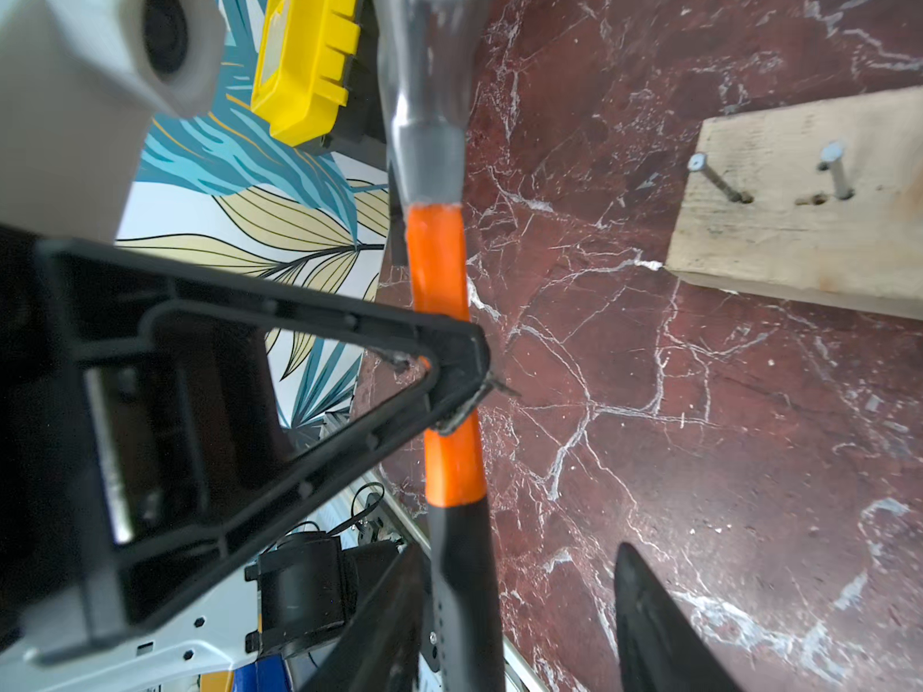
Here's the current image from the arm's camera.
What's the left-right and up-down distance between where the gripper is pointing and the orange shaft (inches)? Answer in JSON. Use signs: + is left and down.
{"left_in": 0.6, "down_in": -0.6}

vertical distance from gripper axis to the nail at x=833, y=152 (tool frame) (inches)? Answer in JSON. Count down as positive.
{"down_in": -3.2}

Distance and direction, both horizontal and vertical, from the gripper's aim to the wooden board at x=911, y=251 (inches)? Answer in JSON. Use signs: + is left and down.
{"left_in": -6.0, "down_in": -1.9}

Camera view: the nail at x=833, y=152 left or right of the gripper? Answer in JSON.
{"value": "right"}

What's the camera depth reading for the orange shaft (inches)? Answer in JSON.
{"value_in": 3.9}

